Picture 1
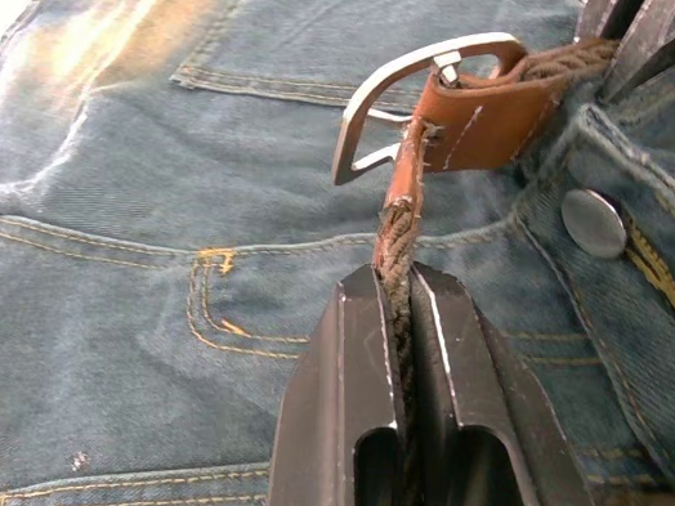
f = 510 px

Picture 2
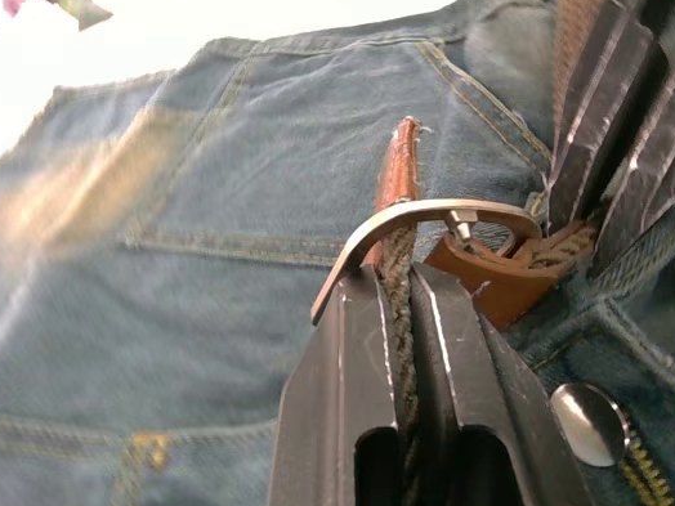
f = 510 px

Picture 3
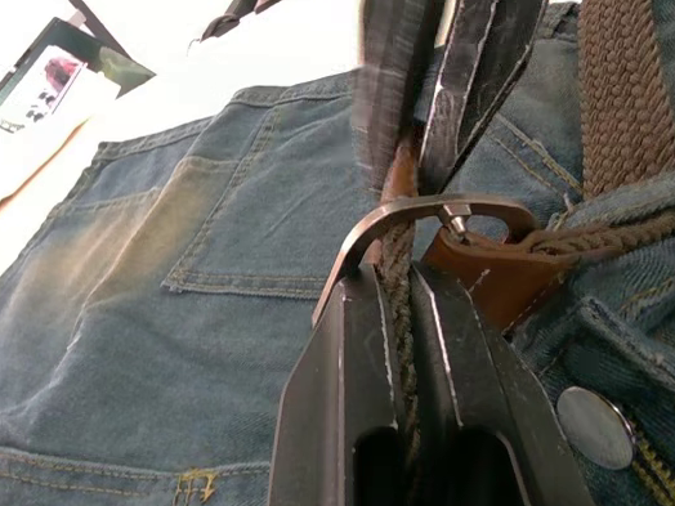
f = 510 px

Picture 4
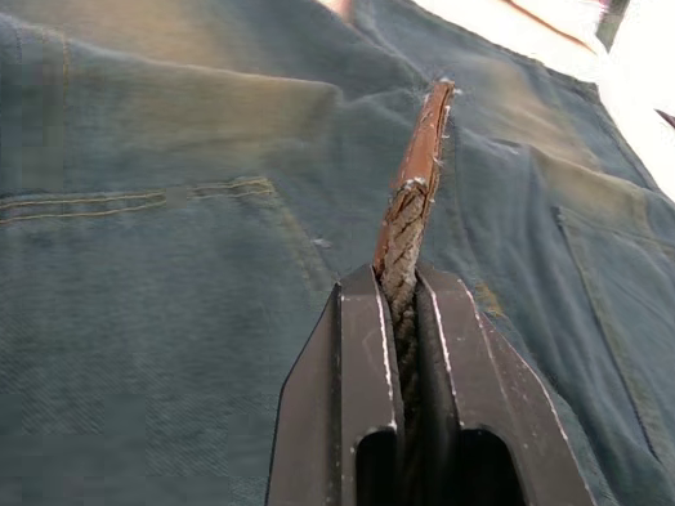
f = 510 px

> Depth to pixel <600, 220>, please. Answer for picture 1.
10.8 cm
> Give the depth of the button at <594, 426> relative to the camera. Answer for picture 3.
10.4 cm
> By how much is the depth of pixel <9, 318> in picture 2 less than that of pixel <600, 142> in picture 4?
20.1 cm
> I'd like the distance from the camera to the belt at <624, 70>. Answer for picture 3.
15.9 cm
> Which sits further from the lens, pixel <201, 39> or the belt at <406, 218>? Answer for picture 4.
pixel <201, 39>
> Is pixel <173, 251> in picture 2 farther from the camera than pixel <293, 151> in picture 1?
yes
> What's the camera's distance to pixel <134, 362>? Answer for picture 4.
15.0 cm
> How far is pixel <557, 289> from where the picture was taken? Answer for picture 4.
26.0 cm
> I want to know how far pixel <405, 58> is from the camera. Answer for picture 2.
24.8 cm
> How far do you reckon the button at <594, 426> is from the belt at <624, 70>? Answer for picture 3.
11.7 cm
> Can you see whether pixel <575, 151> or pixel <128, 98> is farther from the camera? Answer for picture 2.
pixel <128, 98>
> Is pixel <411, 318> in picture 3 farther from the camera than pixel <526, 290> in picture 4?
no
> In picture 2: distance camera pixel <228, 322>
18.8 cm
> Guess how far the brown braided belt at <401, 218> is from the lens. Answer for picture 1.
9.1 cm
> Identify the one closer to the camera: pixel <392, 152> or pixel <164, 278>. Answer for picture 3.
pixel <392, 152>
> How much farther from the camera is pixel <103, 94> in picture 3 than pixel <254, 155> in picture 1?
76.1 cm
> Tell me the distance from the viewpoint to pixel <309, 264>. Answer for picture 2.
19.2 cm
